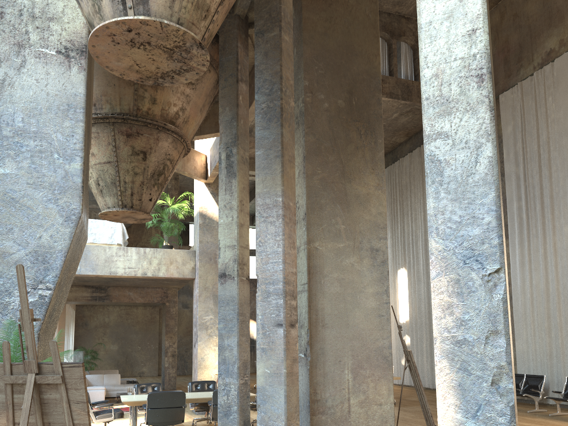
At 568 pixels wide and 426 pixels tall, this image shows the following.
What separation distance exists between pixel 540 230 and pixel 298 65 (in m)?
9.34

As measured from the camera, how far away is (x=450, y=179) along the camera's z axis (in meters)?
2.43

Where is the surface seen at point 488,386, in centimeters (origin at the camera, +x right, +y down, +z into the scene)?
(90, 76, 214)

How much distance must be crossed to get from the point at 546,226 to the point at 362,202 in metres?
8.84

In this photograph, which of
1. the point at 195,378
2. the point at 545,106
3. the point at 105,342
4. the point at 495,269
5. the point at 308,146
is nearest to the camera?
the point at 495,269

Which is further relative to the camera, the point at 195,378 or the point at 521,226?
the point at 521,226

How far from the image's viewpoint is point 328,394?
5.52 metres

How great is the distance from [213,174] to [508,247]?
8.48 m

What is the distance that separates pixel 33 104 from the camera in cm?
507

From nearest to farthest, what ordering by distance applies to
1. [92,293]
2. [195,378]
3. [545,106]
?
[195,378] → [545,106] → [92,293]

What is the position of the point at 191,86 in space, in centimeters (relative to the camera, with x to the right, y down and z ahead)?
(-141, -189, 798)

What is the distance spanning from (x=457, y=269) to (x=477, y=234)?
7.2 inches

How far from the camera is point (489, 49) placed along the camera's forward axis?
2.52 m

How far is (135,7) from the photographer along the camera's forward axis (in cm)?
340

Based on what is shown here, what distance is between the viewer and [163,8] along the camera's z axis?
3432 millimetres

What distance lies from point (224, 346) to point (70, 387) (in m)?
3.69

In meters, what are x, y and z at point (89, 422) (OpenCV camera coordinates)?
(-1.17, 1.26, 2.90)

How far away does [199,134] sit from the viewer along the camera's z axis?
10.1 m

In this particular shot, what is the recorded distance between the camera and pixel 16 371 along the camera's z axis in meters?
2.96

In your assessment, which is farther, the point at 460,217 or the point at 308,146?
the point at 308,146

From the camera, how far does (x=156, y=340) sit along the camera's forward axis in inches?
1065

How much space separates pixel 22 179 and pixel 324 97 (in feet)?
11.7

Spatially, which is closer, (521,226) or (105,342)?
(521,226)
